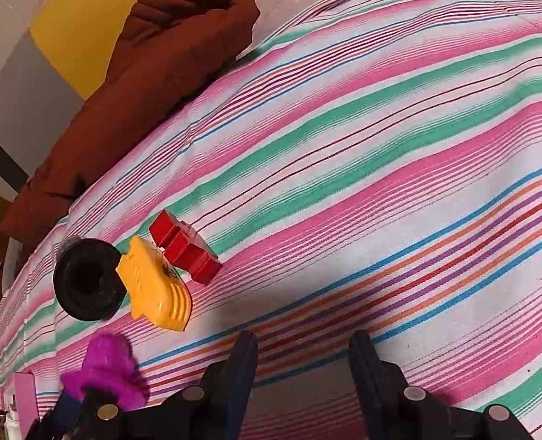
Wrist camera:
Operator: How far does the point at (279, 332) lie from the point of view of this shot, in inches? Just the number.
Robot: 5.1
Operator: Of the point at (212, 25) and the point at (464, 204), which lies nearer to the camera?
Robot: point at (464, 204)
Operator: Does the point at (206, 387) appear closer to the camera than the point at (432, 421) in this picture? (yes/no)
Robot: no
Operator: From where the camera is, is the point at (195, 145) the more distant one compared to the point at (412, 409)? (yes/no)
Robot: yes
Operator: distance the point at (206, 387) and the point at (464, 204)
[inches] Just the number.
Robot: 5.2
